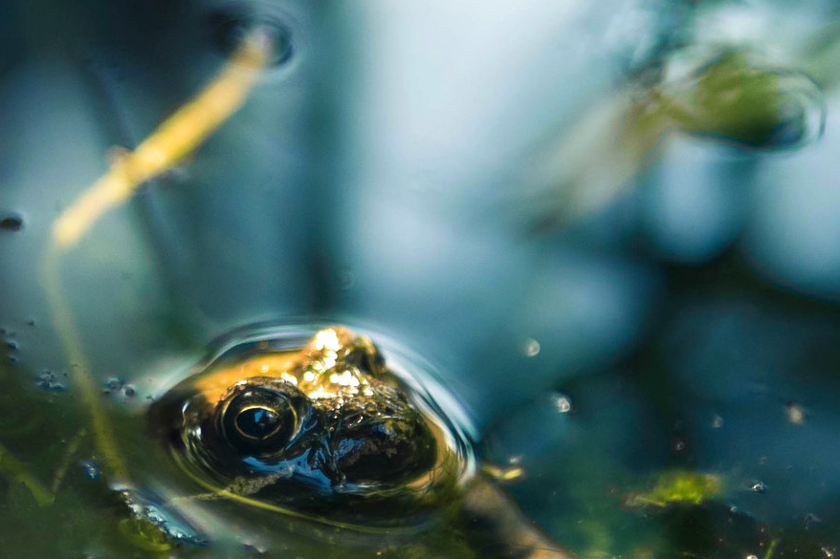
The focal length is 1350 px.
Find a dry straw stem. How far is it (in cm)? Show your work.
Pixel: (121, 190)
Opposite edges: (67, 371), (258, 26)
Size in the image = √((258 − 67)² + (371 − 26)²) = 394 px
Real size ≈ 4.3 cm
Distance = focal length × real size ÷ size in the image = 1350 × 4.3 ÷ 394 = 14.7 cm
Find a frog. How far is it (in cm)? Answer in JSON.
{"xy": [359, 451], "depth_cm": 12.6}
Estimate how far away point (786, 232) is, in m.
0.151
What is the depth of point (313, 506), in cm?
12.6
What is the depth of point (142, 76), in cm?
15.4
